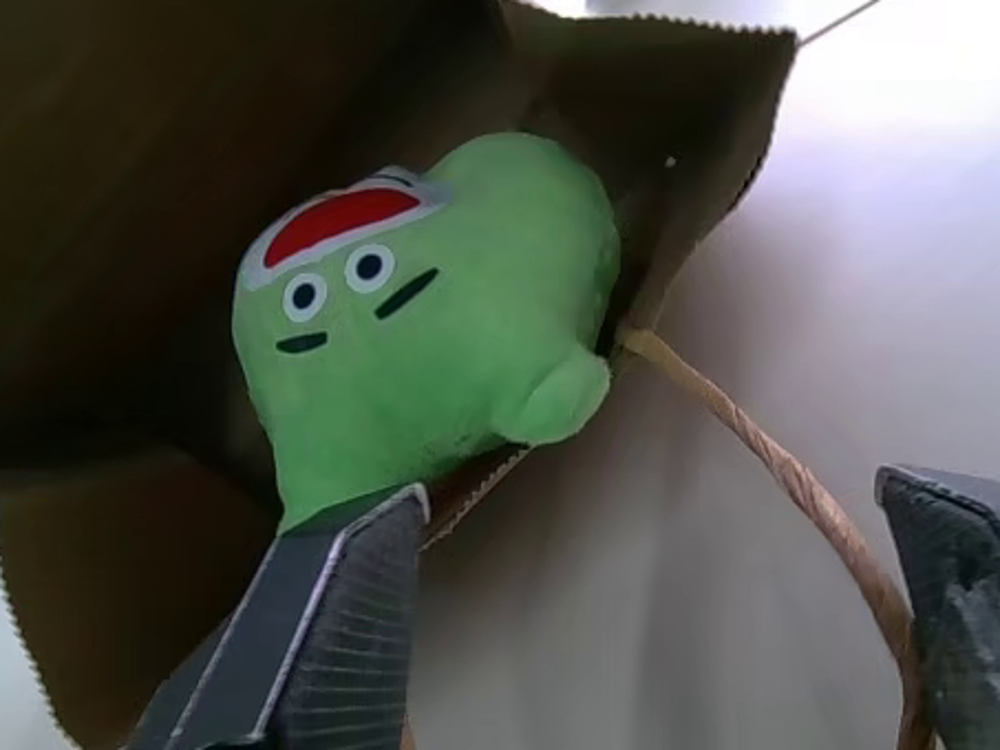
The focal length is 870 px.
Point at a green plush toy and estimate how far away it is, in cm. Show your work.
Position in the image: (420, 312)
Opposite edges: (248, 377), (617, 256)
Apparent size = sqrt((617 - 248)^2 + (377 - 256)^2) = 388 px
Physical size ≈ 8.6 cm
Depth = focal length * physical size / apparent size = 870 * 8.6 / 388 = 19.3 cm
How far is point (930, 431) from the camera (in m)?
0.164
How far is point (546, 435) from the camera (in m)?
0.174
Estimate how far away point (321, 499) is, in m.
0.185
